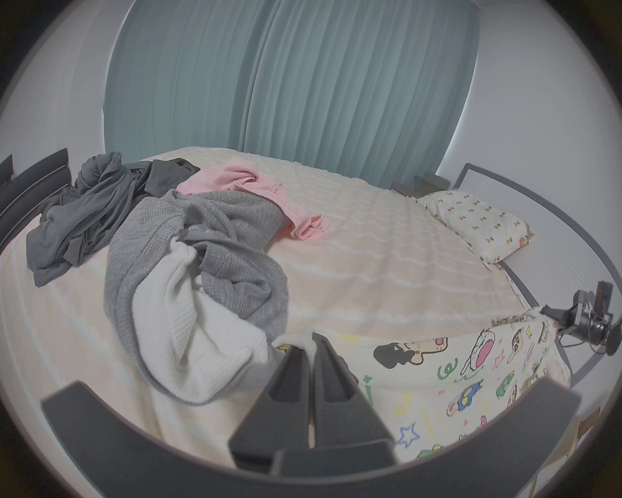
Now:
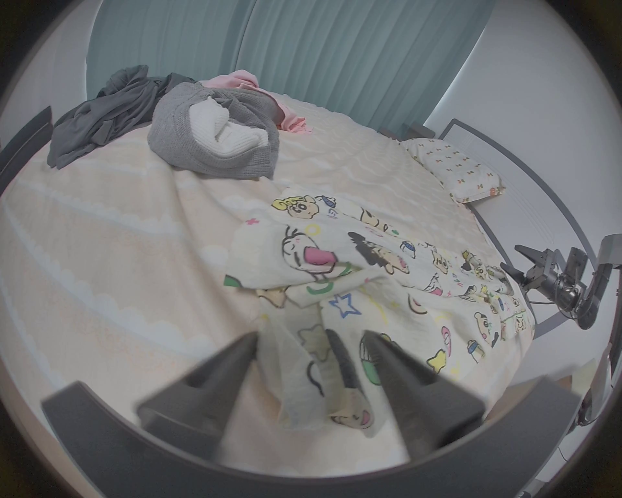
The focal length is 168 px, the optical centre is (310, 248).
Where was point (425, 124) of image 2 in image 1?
[437, 172]
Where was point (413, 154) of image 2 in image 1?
[433, 212]
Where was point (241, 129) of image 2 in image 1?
[220, 341]
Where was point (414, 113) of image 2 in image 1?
[425, 163]
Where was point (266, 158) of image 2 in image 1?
[265, 374]
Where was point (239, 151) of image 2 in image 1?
[223, 386]
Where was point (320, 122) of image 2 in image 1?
[336, 202]
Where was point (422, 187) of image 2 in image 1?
[459, 272]
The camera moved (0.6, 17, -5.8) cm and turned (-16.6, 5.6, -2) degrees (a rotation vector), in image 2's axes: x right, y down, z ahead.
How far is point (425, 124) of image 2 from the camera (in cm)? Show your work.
Match in image 1: (437, 172)
Lens distortion: too large to triangulate
Depth ≈ 114.1 cm
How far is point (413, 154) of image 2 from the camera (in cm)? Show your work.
Match in image 1: (433, 212)
Lens distortion: too large to triangulate
Depth ≈ 89.9 cm
